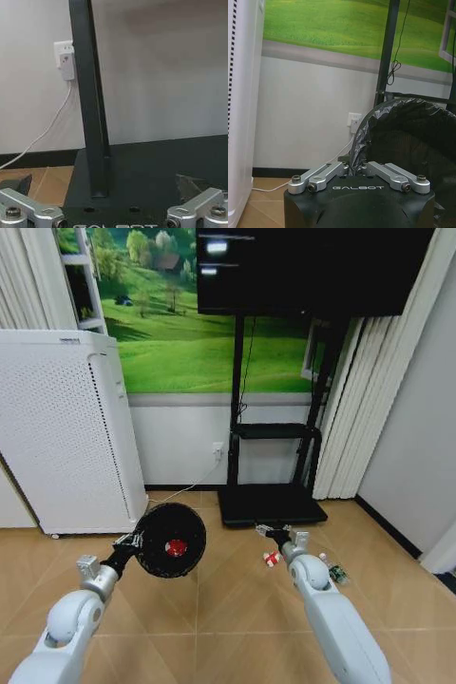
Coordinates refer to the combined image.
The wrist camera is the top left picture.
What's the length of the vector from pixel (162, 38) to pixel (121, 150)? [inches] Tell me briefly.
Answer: About 14.5 inches.
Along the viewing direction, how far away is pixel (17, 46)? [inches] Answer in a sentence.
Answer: The depth is 38.5 inches.
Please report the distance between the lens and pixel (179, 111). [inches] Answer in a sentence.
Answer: The depth is 40.2 inches.
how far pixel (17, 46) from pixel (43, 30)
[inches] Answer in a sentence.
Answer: They're about 4.0 inches apart.
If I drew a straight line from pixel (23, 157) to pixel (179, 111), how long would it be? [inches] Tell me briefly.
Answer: Estimated: 22.6 inches.
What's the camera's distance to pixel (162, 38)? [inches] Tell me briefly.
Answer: Maybe 37.5 inches.
